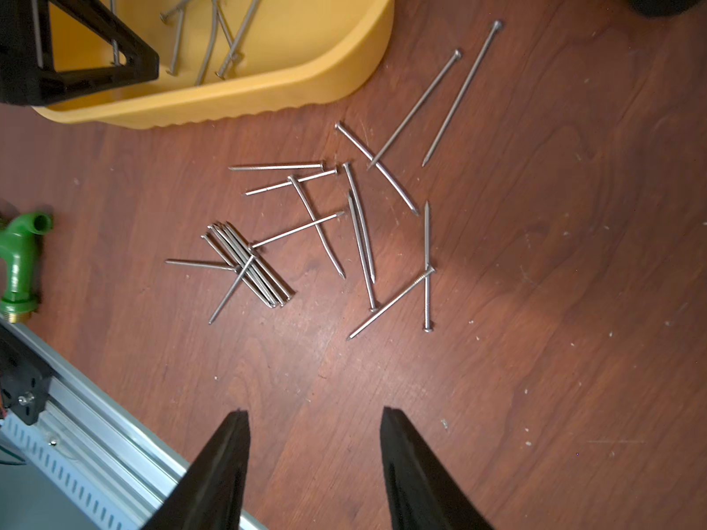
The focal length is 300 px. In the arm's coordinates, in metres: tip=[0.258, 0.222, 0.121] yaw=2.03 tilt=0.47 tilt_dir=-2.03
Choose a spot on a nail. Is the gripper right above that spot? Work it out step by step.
Nail: at (497, 23)
Where the gripper would land: (366, 326)
Error right in the picture ~ 0.067 m
Error up in the picture ~ 0.162 m
Picture right, in the arm's axes = (cos(yaw), sin(yaw)) = (cos(2.03), sin(2.03)) = (-0.443, 0.896)
Picture up, in the arm's axes = (-sin(yaw), cos(yaw)) = (-0.896, -0.443)
Move = error right * picture right + error up * picture up = 0.067 * (-0.443, 0.896) + 0.162 * (-0.896, -0.443) = (-0.175, -0.012) m
New position = tip + move = (0.258, 0.222) + (-0.175, -0.012) = (0.083, 0.210) m
Distance to move = sqrt((-0.175)**2 + (-0.012)**2) = 0.175 m
Lined up (within 0.02 m)? 0.175 >= 0.02, so no
